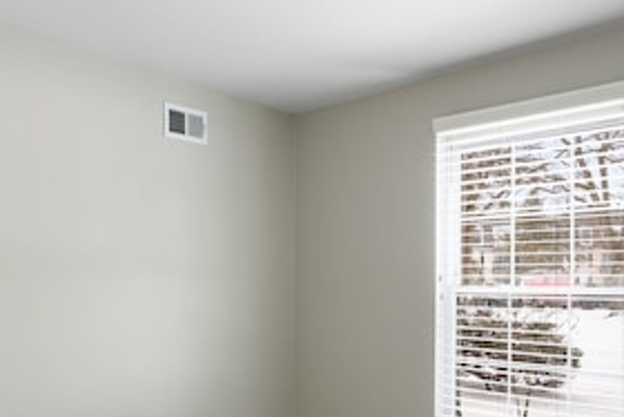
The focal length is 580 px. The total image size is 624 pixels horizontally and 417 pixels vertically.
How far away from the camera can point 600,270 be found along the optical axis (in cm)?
301

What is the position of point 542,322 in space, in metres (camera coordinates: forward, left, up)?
(3.18, -1.29, -0.65)

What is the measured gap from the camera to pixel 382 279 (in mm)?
3904

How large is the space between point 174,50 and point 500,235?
2.13m

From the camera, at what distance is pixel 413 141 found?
3.87 meters

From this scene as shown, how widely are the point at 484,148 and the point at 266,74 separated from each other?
55.5 inches

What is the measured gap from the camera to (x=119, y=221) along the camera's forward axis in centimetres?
341

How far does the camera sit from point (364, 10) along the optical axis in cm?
293

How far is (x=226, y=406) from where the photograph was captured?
386cm

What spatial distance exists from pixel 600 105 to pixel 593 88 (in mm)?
97

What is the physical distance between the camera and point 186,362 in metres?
3.67

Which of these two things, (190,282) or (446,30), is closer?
(446,30)

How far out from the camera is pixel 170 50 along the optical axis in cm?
339

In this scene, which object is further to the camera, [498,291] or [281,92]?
[281,92]

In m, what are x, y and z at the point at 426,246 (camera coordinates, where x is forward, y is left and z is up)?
(3.71, -0.73, -0.26)

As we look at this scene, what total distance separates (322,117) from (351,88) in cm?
48

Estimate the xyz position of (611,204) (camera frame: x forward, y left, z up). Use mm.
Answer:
(3016, -1542, 6)

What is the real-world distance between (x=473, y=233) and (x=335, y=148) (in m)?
1.24

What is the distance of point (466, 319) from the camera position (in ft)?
11.6

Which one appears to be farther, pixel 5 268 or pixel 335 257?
pixel 335 257

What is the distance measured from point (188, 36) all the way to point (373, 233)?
170cm
